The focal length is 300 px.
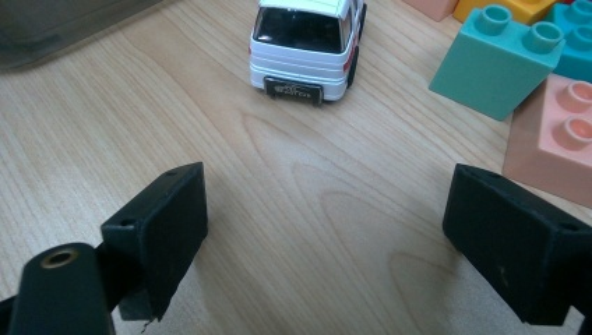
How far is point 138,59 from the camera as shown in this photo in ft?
0.453

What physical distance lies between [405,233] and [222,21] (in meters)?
0.129

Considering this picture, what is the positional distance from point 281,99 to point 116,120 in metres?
0.067

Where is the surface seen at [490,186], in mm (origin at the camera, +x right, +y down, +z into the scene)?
(46, 5, 71)

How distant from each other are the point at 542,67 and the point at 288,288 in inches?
4.25

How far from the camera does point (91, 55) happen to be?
0.140 m

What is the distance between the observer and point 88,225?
0.333 feet

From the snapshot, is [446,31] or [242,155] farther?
[446,31]

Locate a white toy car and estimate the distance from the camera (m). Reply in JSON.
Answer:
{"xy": [305, 45], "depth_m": 0.104}

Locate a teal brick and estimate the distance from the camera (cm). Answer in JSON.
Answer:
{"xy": [500, 59], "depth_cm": 10.3}

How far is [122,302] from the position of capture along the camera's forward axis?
0.062m

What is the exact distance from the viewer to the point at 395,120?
4.79 inches

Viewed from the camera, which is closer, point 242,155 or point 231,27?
point 242,155

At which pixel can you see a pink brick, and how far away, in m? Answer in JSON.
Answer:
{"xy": [557, 137], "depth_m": 0.094}

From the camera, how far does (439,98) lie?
4.99 inches

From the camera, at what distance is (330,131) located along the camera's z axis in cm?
11.9

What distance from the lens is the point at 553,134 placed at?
0.311ft

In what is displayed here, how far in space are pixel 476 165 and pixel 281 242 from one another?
0.252 feet

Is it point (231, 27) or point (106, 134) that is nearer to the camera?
point (106, 134)

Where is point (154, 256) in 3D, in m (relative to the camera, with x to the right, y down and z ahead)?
(-0.029, 0.018, 0.062)
